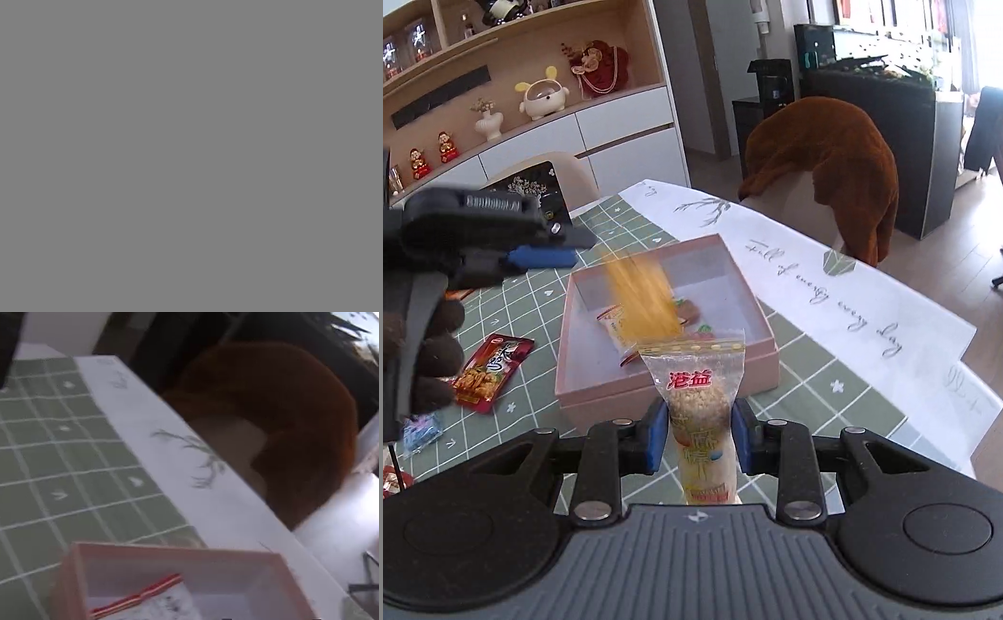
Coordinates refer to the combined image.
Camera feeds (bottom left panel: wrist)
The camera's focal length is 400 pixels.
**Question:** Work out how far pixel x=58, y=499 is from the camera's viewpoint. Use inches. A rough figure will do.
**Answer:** 15 inches

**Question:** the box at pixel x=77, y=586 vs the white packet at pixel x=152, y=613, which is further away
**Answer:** The white packet

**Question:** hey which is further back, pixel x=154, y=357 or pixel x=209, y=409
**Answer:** Pixel x=154, y=357

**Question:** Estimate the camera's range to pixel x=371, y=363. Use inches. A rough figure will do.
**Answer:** 76 inches

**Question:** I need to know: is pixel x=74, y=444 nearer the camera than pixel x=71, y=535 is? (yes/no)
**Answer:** No

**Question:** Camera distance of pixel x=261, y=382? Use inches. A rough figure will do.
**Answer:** 41 inches

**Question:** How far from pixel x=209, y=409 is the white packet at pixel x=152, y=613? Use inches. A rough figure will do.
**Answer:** 33 inches

